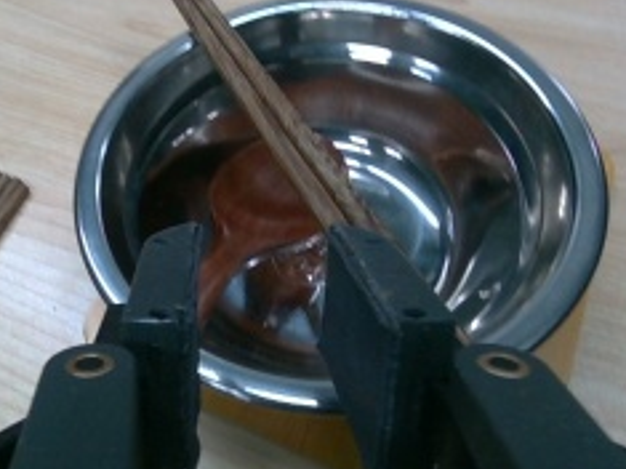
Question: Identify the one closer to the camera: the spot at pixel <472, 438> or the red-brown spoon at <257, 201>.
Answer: the spot at pixel <472, 438>

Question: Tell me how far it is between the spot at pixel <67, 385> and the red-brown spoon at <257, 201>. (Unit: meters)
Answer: 0.117 m

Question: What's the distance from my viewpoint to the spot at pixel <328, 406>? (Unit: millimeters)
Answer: 115 mm

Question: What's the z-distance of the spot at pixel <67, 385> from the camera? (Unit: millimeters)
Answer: 64 mm

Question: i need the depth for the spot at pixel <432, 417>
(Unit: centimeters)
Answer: 8.1 cm

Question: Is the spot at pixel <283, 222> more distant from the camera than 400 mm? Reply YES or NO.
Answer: NO

